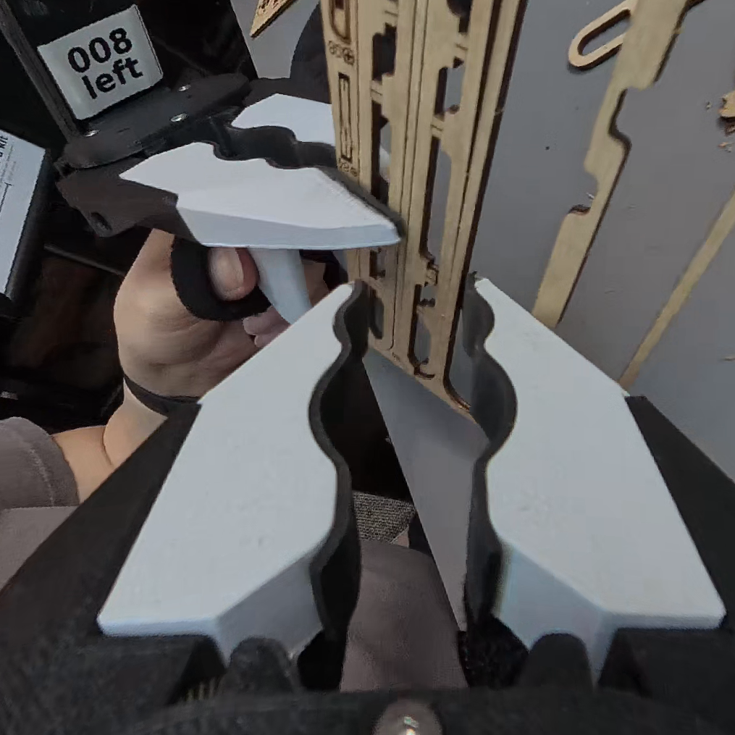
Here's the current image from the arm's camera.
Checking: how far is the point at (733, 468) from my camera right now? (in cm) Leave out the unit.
13.3

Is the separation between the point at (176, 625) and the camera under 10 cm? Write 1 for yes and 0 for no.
1

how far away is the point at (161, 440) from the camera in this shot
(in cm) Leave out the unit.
9.1

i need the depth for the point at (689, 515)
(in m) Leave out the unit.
0.073

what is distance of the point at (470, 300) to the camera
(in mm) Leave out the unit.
126

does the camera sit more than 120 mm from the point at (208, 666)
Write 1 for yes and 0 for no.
0

